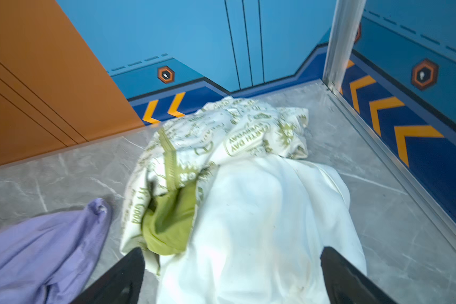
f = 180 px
Determine how far the end effector tips are from the lilac cloth seen at (41, 255).
a) 43.3 centimetres
b) 68.5 centimetres
-> a
In this picture, how far from the camera is the cream green-printed cloth seen at (239, 128)?
a) 28.4 centimetres
b) 15.4 centimetres
-> a
How far laterally do the gripper fingers have to travel to be aligned with the cream green-printed cloth seen at (239, 128)?
-> 1.3 centimetres right
